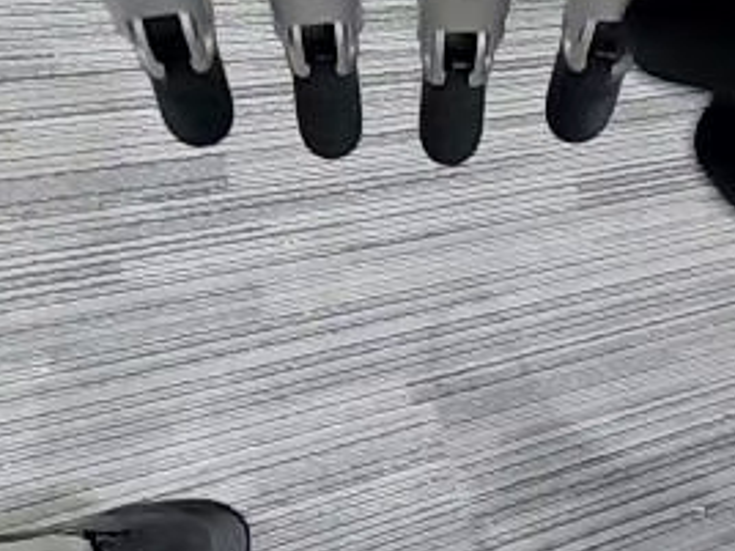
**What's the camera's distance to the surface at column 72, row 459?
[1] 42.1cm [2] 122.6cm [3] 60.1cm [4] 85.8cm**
[3]

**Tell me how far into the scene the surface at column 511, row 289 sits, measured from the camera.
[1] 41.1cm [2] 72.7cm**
[2]

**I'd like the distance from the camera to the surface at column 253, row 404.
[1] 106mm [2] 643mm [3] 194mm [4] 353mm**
[2]

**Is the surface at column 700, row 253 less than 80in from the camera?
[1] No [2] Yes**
[2]

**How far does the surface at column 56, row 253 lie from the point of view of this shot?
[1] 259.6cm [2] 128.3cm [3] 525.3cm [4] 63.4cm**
[4]

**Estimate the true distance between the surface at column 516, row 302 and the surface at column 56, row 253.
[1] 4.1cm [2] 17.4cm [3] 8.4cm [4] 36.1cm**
[4]

